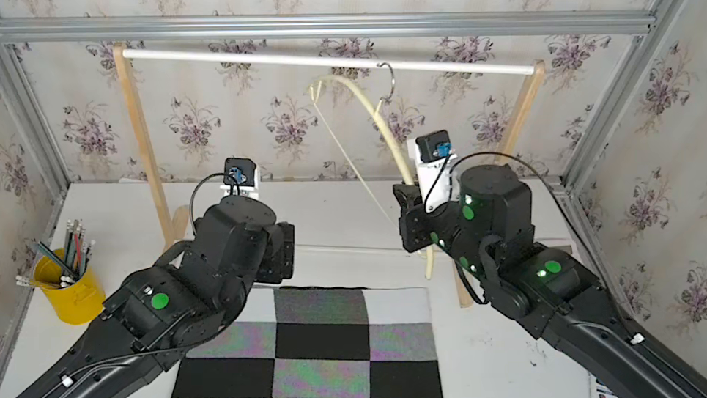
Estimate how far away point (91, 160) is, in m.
1.225
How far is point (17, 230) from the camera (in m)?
1.106
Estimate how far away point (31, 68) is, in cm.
106.0
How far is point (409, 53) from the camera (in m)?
1.052
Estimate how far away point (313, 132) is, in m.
1.177
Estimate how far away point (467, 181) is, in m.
0.550
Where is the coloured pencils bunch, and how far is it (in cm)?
(72, 267), 96.2 cm
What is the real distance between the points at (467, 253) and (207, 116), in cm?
73.2
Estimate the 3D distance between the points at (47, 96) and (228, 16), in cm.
43.0
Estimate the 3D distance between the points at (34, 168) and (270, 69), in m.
0.565
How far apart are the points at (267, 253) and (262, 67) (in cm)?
57.3
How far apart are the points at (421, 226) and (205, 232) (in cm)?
29.1
